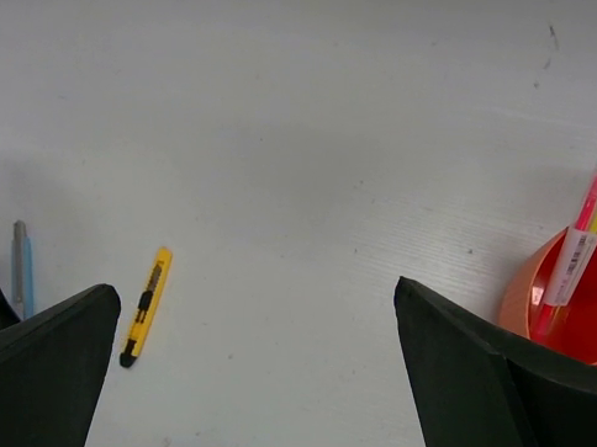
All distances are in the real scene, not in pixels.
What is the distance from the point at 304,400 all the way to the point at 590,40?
1.229 feet

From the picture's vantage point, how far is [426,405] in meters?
0.12

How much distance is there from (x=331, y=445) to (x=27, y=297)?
289mm

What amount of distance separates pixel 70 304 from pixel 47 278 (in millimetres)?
352

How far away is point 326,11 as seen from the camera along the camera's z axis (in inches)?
18.21

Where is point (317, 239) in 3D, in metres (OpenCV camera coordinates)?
(0.015, 0.013, 0.400)

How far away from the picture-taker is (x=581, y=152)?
389 mm

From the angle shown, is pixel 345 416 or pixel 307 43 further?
pixel 307 43

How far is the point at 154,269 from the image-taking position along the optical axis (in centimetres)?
40.9

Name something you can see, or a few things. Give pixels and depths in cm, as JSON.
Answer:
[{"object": "small plastic cutter", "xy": [144, 307], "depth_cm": 39.6}, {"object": "worktop", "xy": [283, 79], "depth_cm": 44.8}]

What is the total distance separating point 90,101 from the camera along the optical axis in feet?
1.56

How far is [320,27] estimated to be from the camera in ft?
1.50

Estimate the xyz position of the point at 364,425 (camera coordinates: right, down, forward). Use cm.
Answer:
(4.8, 14.7, 35.4)

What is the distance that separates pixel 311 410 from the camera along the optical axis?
0.36 metres

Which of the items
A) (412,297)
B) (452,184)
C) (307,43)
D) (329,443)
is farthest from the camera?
(307,43)

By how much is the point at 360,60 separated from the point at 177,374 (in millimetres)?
314

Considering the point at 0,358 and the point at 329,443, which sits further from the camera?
the point at 329,443

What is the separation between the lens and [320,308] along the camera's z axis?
0.38 m
